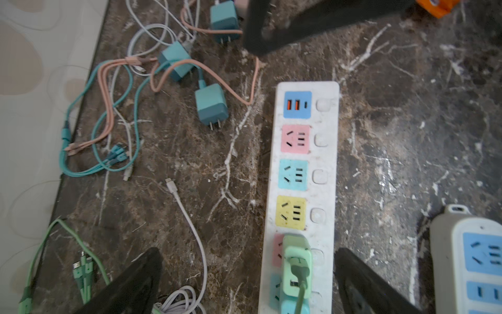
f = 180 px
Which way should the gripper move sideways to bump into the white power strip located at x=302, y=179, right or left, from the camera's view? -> right
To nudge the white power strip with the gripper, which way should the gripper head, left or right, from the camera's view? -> right
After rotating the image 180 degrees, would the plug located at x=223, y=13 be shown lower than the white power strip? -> yes
